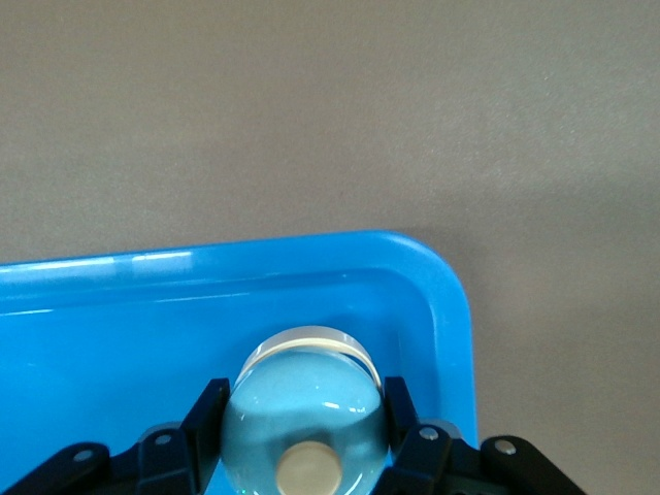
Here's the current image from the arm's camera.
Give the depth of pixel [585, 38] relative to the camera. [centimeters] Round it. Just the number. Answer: 17
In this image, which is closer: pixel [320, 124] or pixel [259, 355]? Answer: pixel [259, 355]
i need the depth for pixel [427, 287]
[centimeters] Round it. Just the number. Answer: 15
